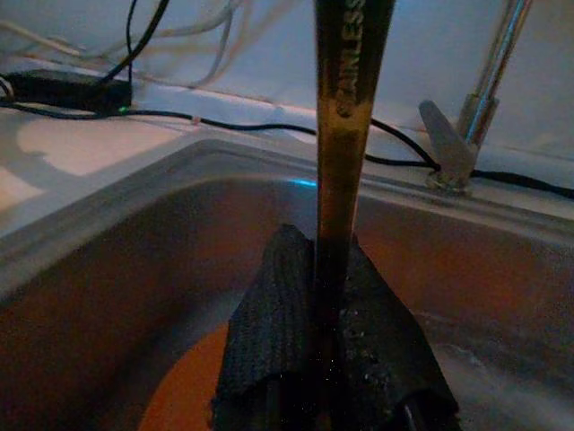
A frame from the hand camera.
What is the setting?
It is a metal sink set in a white countertop against a white wall.
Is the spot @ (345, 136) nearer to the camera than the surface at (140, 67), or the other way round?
The spot @ (345, 136).
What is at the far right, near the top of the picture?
A metal faucet
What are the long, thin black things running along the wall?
Electrical cables
